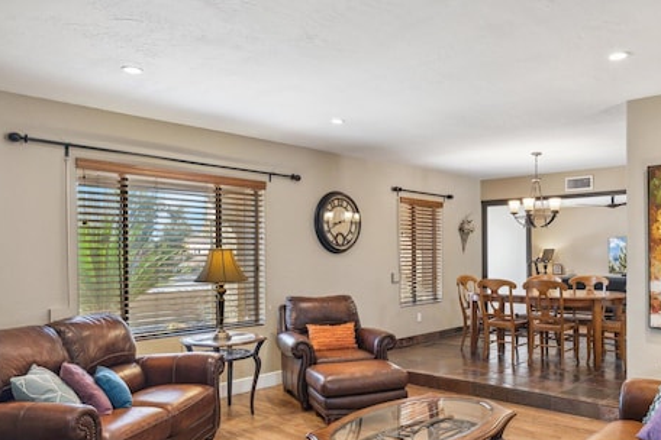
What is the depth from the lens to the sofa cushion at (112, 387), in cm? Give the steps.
Opposite edges: (99, 366), (128, 407)
Real span parallel to the image plane ≈ 30.8 cm
Span in pixels = √((128 - 99)² + (407 - 366)²) = 50 px
Focal length ≈ 530 px
Depth = focal length × real span / span in pixels = 530 × 30.8 / 50 = 326.5 cm
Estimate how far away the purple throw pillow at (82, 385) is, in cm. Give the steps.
Opposite edges: (63, 362), (109, 413)
Real span parallel to the image plane ≈ 39.2 cm
Span in pixels = √((109 - 63)² + (413 - 362)²) = 69 px
Depth = focal length × real span / span in pixels = 530 × 39.2 / 69 = 301.1 cm
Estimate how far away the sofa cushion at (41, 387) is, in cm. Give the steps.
Opposite edges: (10, 390), (77, 394)
Real span parallel to the image plane ≈ 35.9 cm
Span in pixels = √((77 - 10)² + (394 - 390)²) = 67 px
Depth = focal length × real span / span in pixels = 530 × 35.9 / 67 = 284.0 cm
